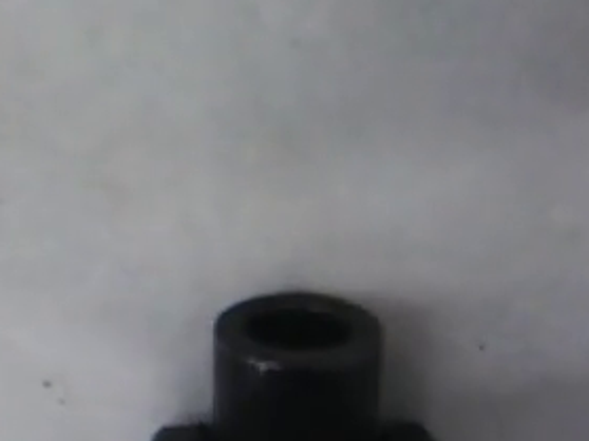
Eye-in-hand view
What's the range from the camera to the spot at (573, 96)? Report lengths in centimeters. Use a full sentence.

In camera coordinates, the spot at (573, 96) has a depth of 10.9 cm.

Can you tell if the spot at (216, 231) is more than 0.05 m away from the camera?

yes

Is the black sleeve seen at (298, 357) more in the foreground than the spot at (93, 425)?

yes

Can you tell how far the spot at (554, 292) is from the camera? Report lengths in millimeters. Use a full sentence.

The z-distance from the camera to the spot at (554, 292) is 117 mm.

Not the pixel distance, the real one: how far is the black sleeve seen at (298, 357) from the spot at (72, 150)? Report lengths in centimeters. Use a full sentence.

Taking depth into account, the black sleeve seen at (298, 357) and the spot at (72, 150) are 3.4 cm apart.

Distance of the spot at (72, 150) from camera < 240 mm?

yes

